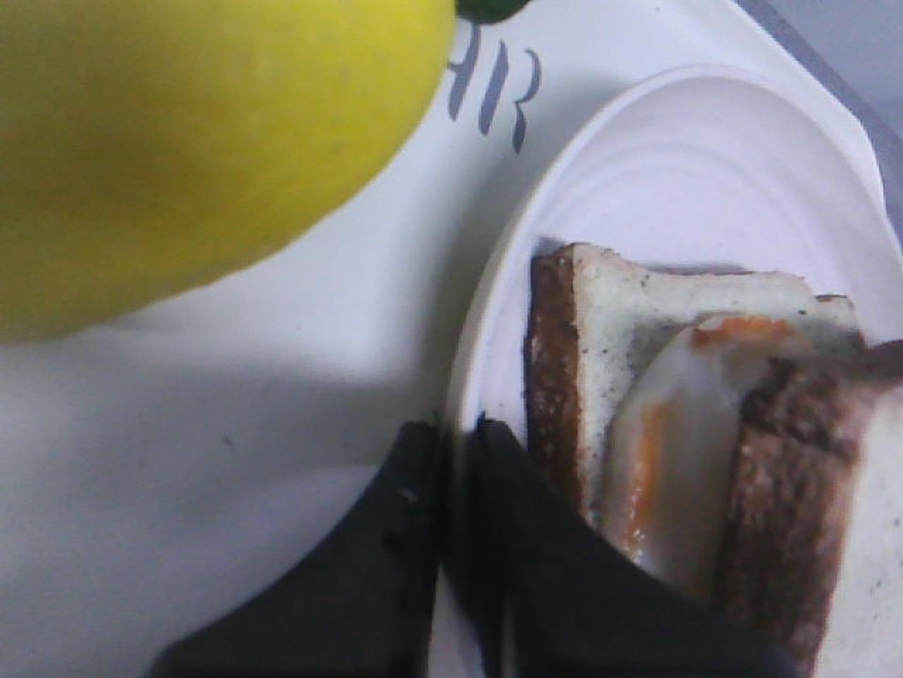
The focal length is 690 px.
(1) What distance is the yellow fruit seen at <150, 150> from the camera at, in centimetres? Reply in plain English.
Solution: As far as I can tell, the yellow fruit seen at <150, 150> is 6.2 cm from the camera.
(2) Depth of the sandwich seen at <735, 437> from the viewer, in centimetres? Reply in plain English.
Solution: As far as I can tell, the sandwich seen at <735, 437> is 13.5 cm from the camera.
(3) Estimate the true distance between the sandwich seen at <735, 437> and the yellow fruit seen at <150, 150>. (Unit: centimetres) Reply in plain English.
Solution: The yellow fruit seen at <150, 150> lies at a distance from the sandwich seen at <735, 437> of about 11.6 cm.
